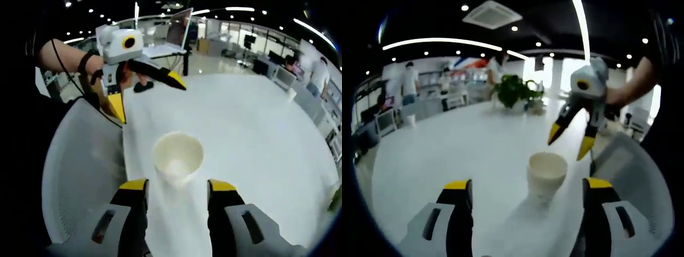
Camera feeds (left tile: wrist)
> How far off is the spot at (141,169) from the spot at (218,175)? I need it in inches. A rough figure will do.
7 inches
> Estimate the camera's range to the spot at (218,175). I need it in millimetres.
236 millimetres
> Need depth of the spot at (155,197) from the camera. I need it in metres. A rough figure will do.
0.21 metres
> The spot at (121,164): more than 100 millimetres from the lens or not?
Yes
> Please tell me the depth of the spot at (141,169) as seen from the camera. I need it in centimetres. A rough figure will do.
25 centimetres
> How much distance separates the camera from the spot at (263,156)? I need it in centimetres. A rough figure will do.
26 centimetres
